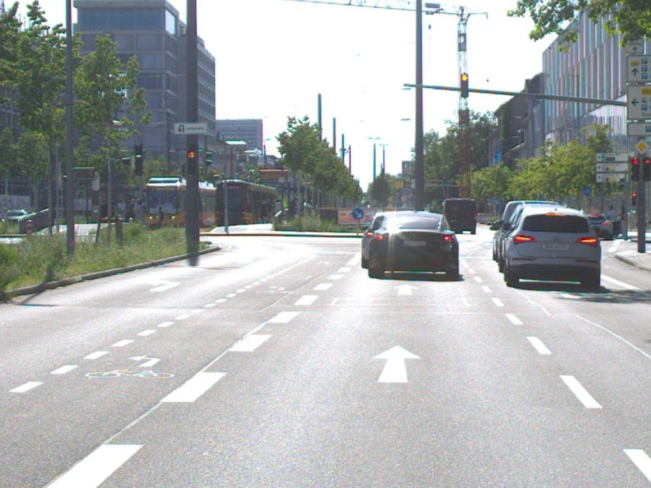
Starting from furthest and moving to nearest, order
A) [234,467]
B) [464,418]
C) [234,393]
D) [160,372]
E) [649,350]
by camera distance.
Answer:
[649,350]
[160,372]
[234,393]
[464,418]
[234,467]

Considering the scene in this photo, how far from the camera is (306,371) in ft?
62.9

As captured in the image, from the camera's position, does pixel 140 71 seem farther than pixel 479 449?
Yes

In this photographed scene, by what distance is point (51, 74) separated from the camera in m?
49.1

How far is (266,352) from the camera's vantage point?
21.5 m

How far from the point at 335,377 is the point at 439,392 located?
57.5 inches

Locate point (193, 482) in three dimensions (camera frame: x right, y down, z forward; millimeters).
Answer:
(-695, 1249, 11589)

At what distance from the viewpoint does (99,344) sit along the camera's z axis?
22.2 m

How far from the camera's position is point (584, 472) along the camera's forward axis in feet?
40.4

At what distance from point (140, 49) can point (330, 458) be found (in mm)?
47660

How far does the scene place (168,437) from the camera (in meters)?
13.7

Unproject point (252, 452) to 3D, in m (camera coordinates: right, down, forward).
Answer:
(-0.43, 1.23, 13.00)

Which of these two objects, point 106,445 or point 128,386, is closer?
point 106,445

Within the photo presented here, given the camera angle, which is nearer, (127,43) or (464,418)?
(464,418)

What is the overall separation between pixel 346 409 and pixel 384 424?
937 mm

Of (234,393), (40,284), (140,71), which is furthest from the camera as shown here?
(140,71)

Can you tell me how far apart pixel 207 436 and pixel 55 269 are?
2498cm

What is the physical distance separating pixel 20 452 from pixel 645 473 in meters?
3.57

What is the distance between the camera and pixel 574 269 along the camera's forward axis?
143 ft

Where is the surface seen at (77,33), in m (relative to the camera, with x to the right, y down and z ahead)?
(-5.53, -4.67, 49.11)

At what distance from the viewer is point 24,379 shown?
58.0 feet

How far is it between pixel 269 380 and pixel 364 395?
171 cm

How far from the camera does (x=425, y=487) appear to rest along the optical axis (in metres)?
11.4
